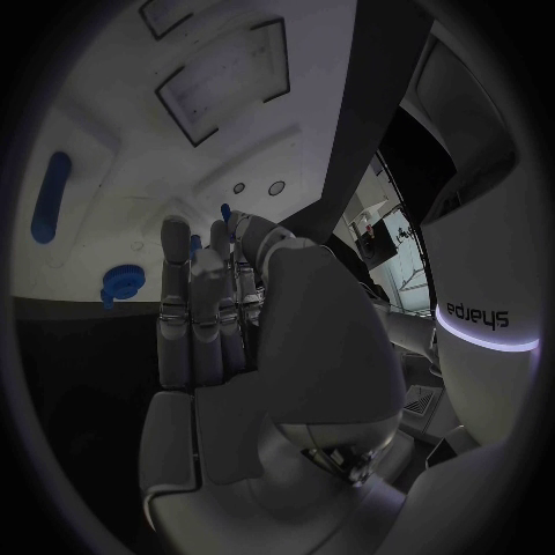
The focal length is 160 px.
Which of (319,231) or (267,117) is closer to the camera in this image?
(267,117)

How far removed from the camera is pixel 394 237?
2.773 metres

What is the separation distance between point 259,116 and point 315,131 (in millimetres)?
64

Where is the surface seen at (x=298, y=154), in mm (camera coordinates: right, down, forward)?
(27, -104, 144)

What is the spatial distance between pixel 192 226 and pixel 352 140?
22.0 centimetres

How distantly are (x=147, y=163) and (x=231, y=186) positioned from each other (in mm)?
82

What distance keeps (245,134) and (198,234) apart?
4.59 inches

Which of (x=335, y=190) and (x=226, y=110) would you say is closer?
(x=226, y=110)

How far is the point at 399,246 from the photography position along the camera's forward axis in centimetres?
286.1

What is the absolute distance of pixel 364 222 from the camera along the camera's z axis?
5.317ft

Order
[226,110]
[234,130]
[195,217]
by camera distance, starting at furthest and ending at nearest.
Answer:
[195,217], [234,130], [226,110]

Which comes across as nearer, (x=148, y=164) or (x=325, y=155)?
(x=148, y=164)

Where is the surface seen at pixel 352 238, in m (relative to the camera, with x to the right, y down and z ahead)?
(0.877, -0.342, 1.591)

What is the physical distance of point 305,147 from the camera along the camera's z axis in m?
0.142

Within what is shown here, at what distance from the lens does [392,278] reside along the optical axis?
3304 millimetres

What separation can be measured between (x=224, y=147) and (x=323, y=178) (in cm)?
16.4

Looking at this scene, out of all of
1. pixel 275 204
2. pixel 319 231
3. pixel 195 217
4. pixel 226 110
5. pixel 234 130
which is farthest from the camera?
pixel 319 231

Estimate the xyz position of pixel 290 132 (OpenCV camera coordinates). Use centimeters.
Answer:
(1.5, -10.3, 11.6)

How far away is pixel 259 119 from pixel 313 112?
0.165 ft

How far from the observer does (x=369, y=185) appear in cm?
139.2

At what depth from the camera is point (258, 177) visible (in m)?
0.150

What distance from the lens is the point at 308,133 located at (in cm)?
12.5

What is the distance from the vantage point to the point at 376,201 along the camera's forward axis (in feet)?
4.620
